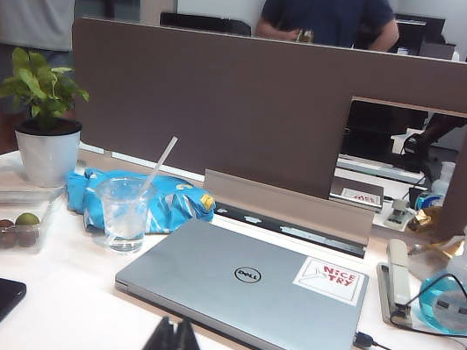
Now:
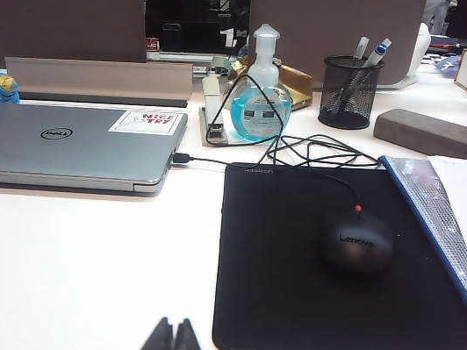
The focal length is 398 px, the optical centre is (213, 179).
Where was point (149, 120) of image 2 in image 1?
[331, 277]
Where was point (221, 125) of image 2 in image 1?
[408, 307]
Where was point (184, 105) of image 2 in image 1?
[362, 254]
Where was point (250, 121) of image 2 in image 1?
[442, 311]
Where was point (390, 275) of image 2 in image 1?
out of view
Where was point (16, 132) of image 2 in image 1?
[214, 264]
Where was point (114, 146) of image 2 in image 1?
[298, 305]
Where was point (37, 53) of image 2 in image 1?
[232, 168]
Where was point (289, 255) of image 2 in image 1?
out of view
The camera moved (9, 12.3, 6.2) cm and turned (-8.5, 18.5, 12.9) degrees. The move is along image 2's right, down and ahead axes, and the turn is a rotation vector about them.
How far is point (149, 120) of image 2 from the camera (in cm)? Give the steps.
Match in image 1: (331, 277)
Lens distortion: small
Corrected for the turn = (331, 277) rotated by (8.5, -18.5, -12.9) degrees = (210, 200)
Disparity in y = 200 - 120 = 80 px
Pixels from centre = 200 - 179 = 21 px
Depth = (focal length · move down - pixels from centre · move ahead) / disparity = (398 · 12.3 - 21 · 6.2) / 80 = (4895.4 - 130.2) / 80 = 4765.2 / 80 = 59.6 cm
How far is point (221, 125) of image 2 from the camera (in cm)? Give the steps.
Match in image 1: (408, 307)
Lens distortion: small
Corrected for the turn = (408, 307) rotated by (8.5, -18.5, -12.9) degrees = (278, 208)
Disparity in y = 208 - 125 = 83 px
Pixels from centre = 208 - 179 = 29 px
Depth = (focal length · move down - pixels from centre · move ahead) / disparity = (398 · 12.3 - 29 · 6.2) / 83 = (4895.4 - 179.8) / 83 = 4715.6 / 83 = 56.8 cm
